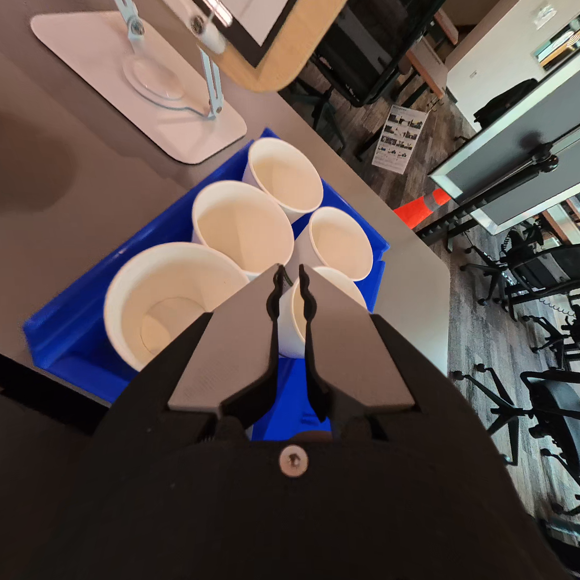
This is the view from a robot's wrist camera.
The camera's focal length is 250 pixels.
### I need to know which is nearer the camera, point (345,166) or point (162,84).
Point (162,84)

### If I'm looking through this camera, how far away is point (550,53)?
423.6 cm

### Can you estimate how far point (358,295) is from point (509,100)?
539.4 cm

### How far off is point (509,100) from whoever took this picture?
360.9 cm

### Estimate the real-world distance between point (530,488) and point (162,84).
297.9 cm

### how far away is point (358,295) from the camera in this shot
24.9 cm

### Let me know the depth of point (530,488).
179.9 cm

